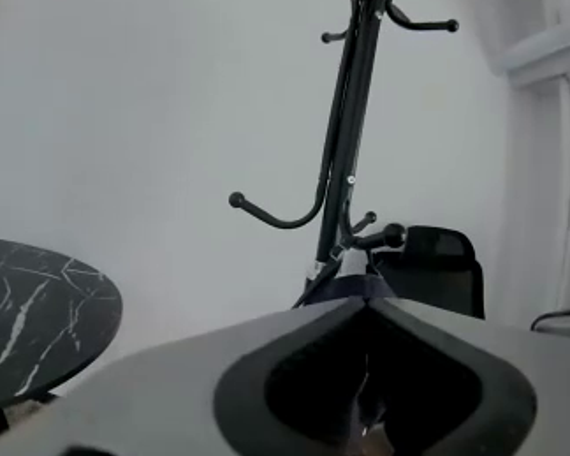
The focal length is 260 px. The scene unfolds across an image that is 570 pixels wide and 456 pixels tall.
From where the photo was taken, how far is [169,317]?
38.60 inches

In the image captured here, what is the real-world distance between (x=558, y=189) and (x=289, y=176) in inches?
55.45

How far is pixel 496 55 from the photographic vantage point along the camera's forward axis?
3.287 ft

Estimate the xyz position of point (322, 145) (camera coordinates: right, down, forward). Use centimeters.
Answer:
(13.4, -30.9, 96.1)

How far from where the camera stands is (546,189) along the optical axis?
1.032 m

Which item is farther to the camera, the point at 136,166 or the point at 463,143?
the point at 463,143

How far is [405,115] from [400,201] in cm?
38.4

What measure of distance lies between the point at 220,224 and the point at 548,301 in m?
1.574

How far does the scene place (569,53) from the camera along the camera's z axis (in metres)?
0.648

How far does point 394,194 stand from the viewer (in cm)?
103.2

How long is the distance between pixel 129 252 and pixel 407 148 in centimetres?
113.4

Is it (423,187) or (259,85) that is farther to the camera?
(423,187)

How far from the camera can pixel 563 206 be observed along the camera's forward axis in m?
0.870

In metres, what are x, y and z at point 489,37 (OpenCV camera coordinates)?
(1.155, -1.097, 0.979)

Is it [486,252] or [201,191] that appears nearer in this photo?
[201,191]

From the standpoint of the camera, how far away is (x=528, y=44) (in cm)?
78.2

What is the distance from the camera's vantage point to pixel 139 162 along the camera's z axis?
2.878 ft

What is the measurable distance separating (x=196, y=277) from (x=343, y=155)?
80.7 centimetres

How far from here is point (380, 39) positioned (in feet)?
2.999

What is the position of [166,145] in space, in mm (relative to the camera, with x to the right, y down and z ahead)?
(-411, -261, 881)

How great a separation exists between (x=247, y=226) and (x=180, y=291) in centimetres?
33.0
